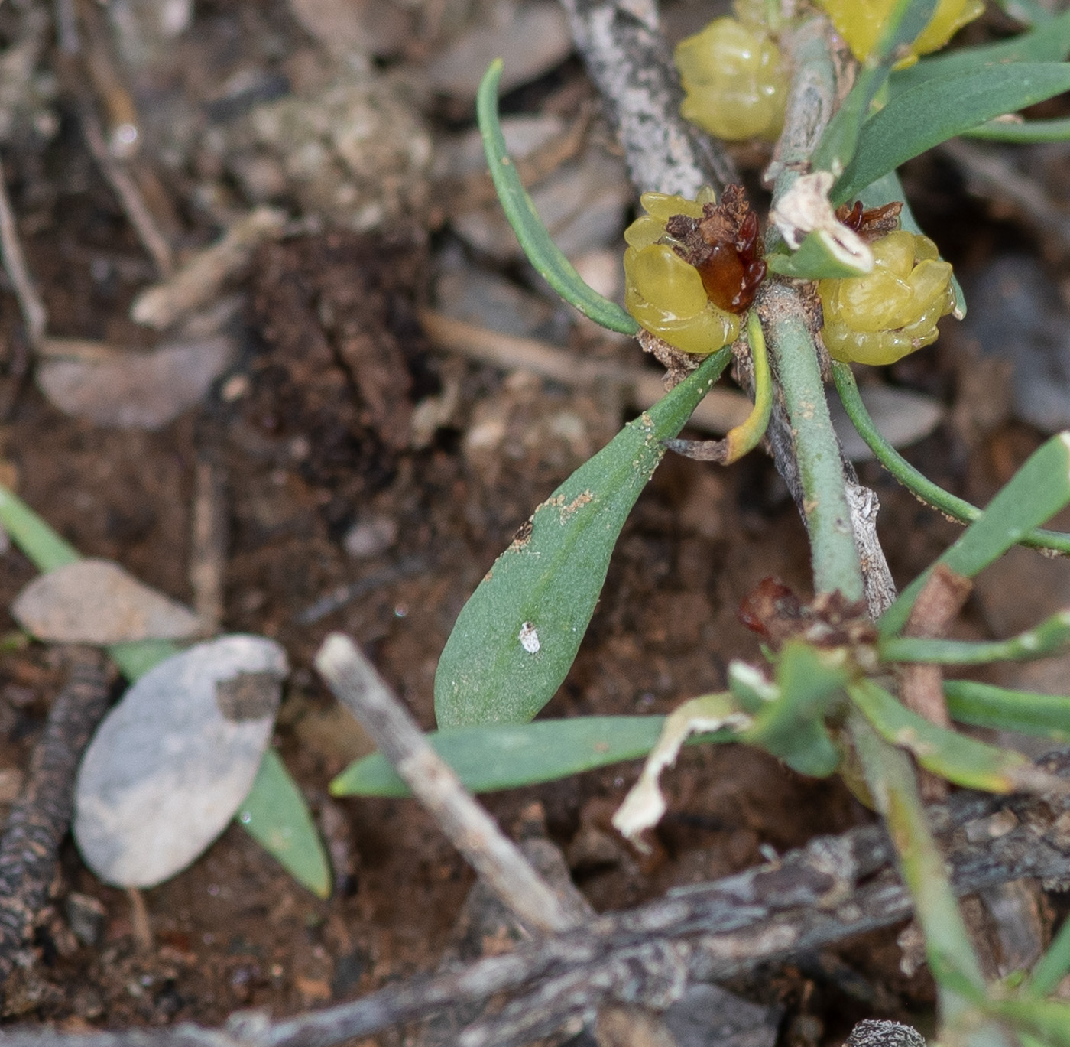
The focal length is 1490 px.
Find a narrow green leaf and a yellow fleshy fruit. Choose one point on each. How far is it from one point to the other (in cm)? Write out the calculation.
Narrow green leaf: at (520, 752), depth: about 8.1 cm
Yellow fleshy fruit: at (671, 280), depth: about 9.5 cm
Offset across the image: about 2.9 cm
Depth offset = 9.5 - 8.1 = 1.4 cm
Total distance = sqrt(offset across the image^2 + depth offset^2) = sqrt(2.9^2 + 1.4^2) = 3.2 cm
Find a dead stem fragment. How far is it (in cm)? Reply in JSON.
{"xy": [442, 789], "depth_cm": 7.8}
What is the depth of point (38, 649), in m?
0.12
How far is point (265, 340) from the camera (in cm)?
13.4
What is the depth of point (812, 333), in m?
0.10
